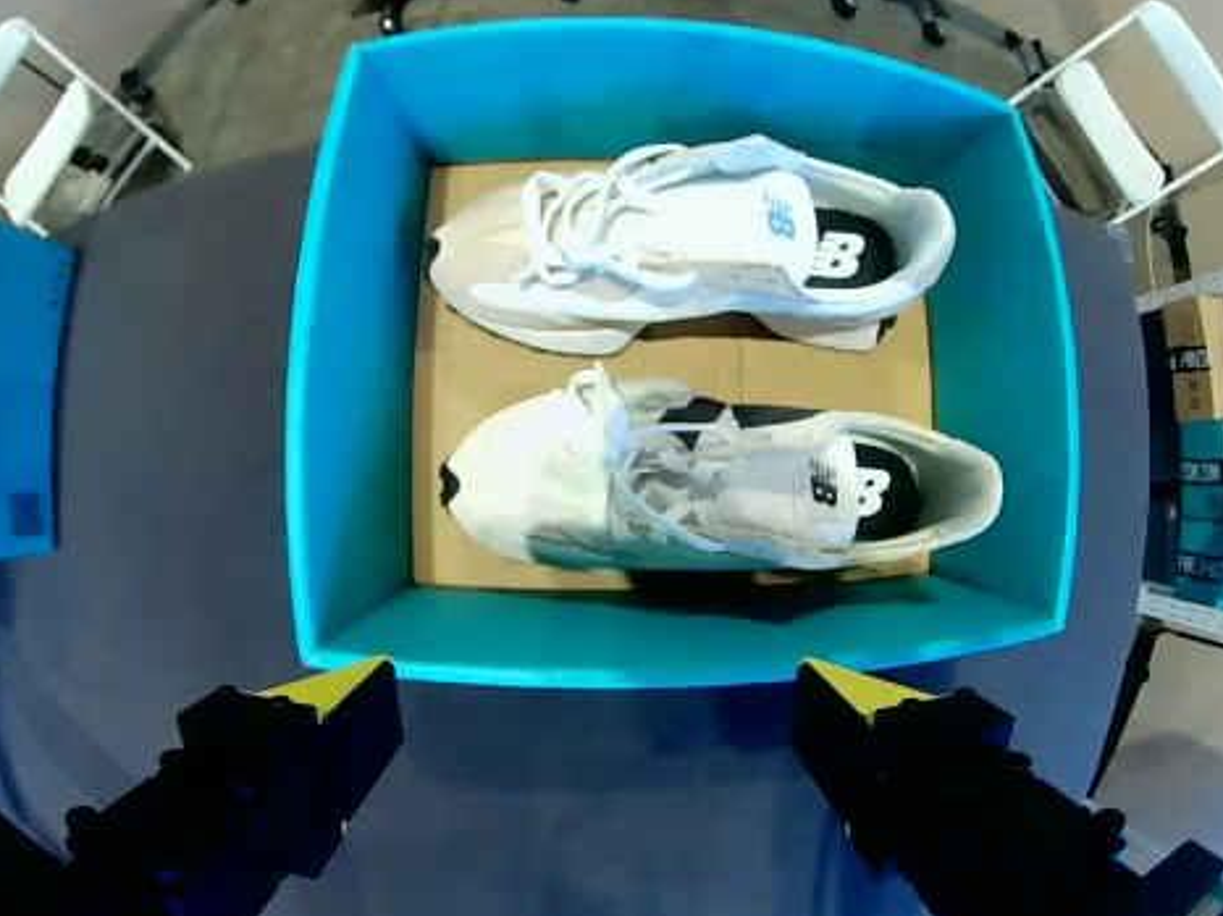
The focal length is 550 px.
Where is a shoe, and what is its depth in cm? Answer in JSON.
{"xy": [557, 261], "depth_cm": 25.0}
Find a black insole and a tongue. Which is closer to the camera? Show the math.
Black insole: at (872, 266), depth ≈ 28.9 cm
Tongue: at (799, 497), depth ≈ 23.8 cm
Comparison: 23.8 < 28.9
Closer: tongue
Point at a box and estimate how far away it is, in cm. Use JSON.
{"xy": [552, 85], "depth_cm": 24.8}
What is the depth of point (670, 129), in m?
0.290
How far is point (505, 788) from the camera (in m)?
0.343
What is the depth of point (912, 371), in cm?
33.7
